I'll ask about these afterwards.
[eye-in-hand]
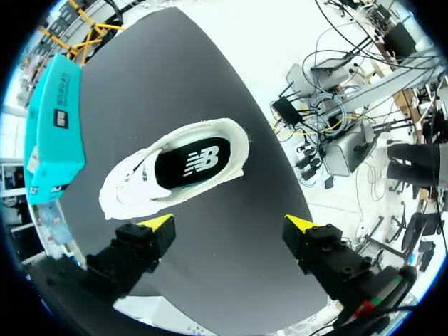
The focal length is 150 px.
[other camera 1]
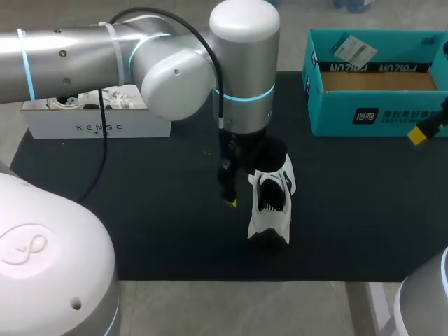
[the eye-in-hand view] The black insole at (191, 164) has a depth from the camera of 205 mm.
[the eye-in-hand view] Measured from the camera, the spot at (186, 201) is 255 mm away.
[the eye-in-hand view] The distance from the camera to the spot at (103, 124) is 255 mm.
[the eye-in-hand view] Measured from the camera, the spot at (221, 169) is 198 mm away.
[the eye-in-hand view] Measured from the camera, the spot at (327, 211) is 1013 mm away.
